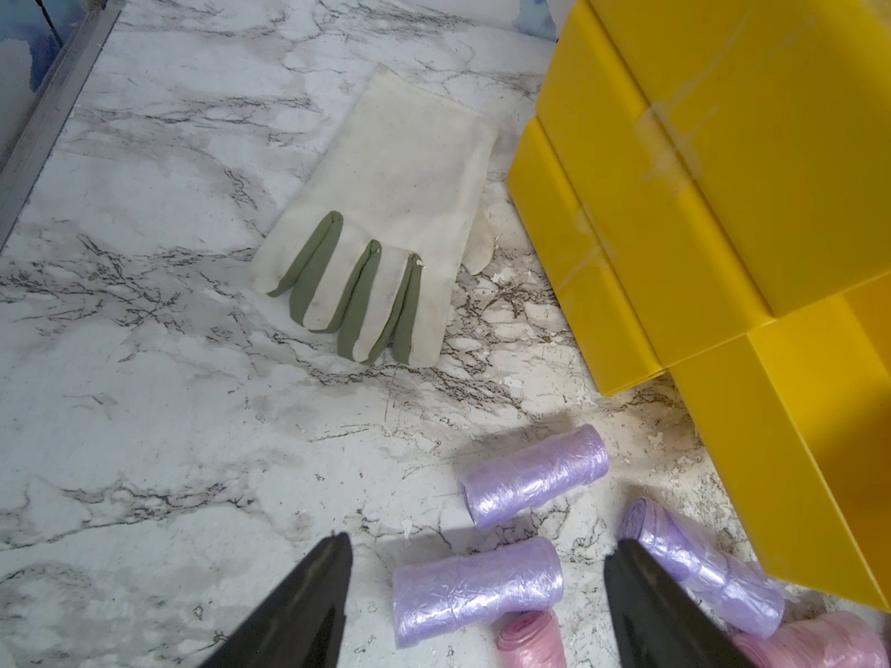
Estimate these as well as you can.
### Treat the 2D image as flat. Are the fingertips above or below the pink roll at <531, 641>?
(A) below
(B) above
B

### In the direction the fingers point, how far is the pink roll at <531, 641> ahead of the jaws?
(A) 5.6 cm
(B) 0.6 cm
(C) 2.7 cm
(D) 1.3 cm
A

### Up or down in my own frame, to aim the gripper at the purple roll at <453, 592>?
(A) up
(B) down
B

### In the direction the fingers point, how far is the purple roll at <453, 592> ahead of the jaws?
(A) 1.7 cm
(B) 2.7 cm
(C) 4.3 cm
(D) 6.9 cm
D

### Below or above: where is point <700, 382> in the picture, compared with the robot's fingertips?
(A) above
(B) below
A

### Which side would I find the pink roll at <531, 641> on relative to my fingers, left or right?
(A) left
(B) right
B

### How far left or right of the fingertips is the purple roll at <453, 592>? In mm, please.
Left: 13 mm.

